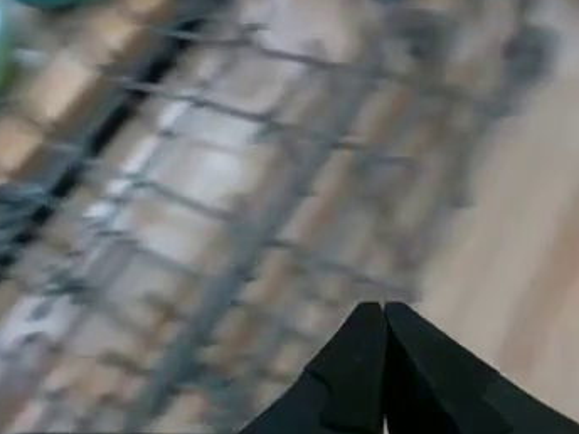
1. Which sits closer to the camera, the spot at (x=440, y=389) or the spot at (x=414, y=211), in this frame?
The spot at (x=440, y=389)
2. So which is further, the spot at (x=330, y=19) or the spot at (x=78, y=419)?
The spot at (x=330, y=19)
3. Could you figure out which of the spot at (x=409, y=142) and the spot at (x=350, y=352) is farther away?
The spot at (x=409, y=142)
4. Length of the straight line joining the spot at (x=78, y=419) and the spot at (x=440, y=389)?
9.8 inches
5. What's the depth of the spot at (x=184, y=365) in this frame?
10.3 inches
